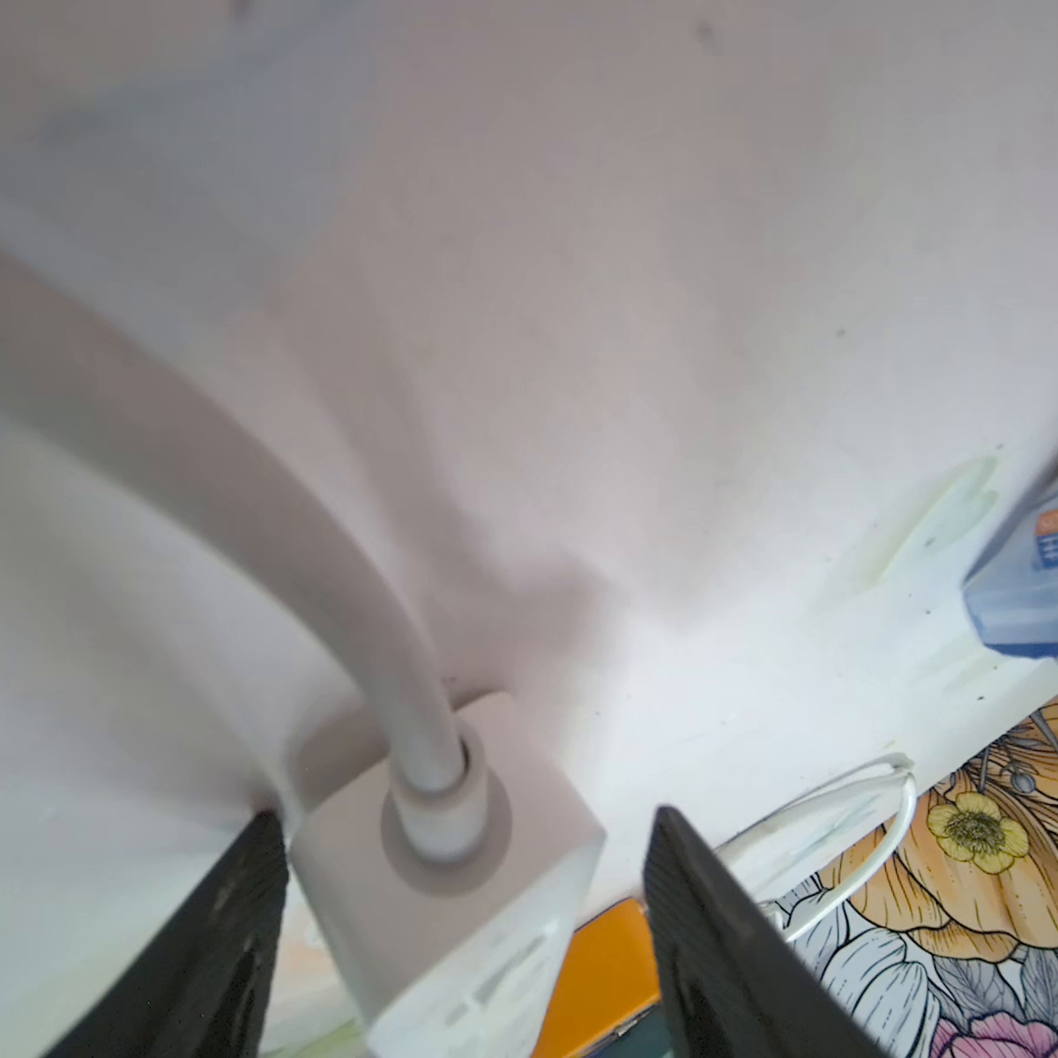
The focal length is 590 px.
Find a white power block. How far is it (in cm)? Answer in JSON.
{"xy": [445, 942], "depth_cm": 7.2}
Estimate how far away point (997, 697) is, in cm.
35.9
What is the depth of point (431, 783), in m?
0.07
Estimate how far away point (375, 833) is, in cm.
8.0
